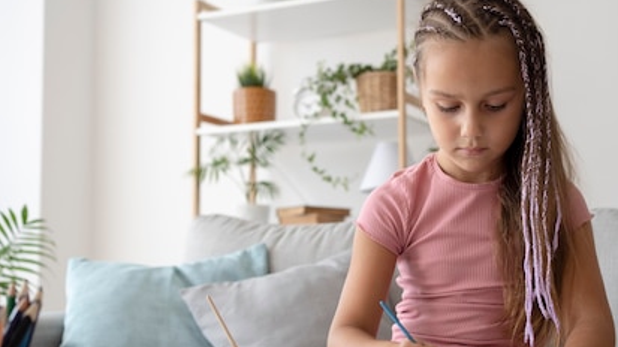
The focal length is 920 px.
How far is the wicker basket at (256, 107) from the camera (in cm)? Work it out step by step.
Edge pixels: (232, 104), (275, 104)
Real size: about 14.6 cm
Apparent size = 275 - 232 = 43 px
Depth = focal length * real size / apparent size = 920 * 14.6 / 43 = 312.4 cm
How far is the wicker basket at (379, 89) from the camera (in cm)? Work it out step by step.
Edge pixels: (375, 70), (375, 112)
Real size: about 13.2 cm
Apparent size = 112 - 70 = 42 px
Depth = focal length * real size / apparent size = 920 * 13.2 / 42 = 289.1 cm
